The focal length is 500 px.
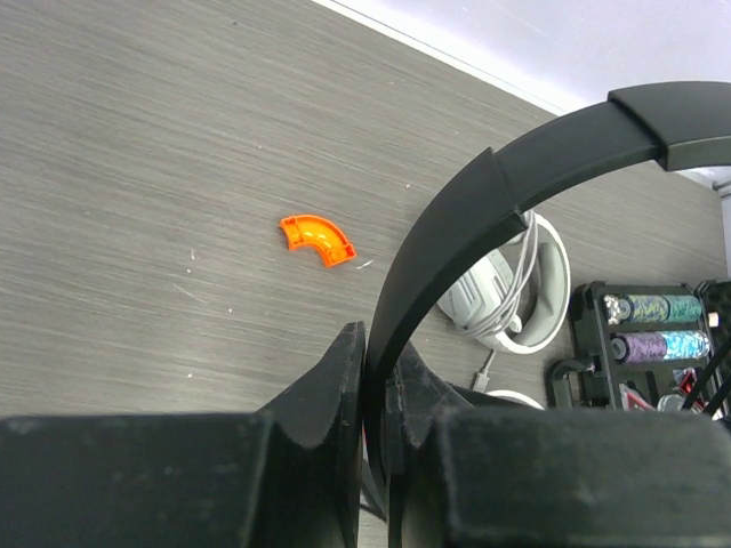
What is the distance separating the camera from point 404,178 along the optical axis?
0.62 m

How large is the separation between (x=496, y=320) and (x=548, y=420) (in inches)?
20.01

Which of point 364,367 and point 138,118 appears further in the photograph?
point 138,118

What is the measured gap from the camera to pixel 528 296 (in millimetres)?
650

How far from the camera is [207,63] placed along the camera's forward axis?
55.5 centimetres

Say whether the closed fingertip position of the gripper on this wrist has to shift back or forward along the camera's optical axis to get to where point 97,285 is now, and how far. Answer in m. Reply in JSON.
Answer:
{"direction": "forward", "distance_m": 0.308}

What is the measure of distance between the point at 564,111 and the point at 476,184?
77.3 cm

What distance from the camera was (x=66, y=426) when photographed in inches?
1.35

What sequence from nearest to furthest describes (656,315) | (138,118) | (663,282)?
1. (138,118)
2. (656,315)
3. (663,282)

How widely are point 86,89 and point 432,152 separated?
1.303ft

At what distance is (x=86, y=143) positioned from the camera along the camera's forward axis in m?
0.48

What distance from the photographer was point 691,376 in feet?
2.18

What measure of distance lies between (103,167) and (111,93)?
3.23 inches

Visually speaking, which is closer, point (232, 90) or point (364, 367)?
point (364, 367)

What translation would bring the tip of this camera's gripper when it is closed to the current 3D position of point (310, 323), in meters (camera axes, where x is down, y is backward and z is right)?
(0.034, -0.379, -0.061)

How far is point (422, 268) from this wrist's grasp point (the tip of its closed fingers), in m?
0.05

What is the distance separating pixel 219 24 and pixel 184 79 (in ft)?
0.29

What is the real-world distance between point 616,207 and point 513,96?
240 millimetres

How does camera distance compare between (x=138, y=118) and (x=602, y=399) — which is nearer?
(x=138, y=118)

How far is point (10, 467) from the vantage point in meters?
0.03

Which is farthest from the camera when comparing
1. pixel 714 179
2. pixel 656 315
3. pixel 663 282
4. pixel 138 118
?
pixel 714 179

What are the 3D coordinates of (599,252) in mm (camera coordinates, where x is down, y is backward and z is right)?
(-32, -727, 350)

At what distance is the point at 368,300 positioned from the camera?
56.0 centimetres

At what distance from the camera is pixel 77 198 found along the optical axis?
1.538 feet

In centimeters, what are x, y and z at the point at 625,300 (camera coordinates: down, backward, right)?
(3.5, -63.7, 34.3)

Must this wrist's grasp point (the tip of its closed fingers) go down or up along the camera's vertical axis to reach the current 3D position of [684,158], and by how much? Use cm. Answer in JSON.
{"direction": "up", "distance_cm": 3.8}

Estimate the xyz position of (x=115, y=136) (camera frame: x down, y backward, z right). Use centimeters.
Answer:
(-13.7, -49.6, -24.8)
